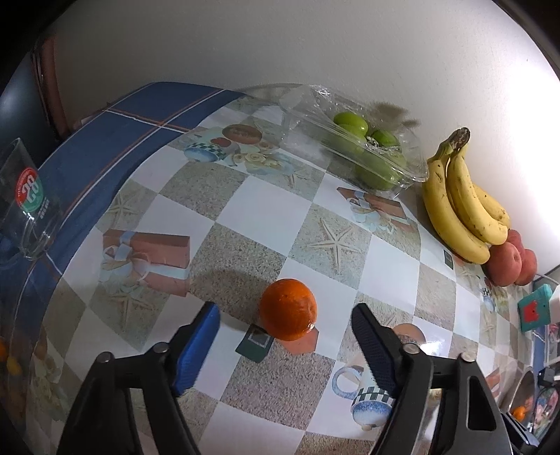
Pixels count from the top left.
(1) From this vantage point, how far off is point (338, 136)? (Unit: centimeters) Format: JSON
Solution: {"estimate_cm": 19.8}
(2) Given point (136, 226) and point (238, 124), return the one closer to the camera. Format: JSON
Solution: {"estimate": "point (136, 226)"}
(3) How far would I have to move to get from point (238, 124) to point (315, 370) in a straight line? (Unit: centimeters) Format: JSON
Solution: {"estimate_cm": 29.0}
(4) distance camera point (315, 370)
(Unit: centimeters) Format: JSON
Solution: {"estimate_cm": 13.7}
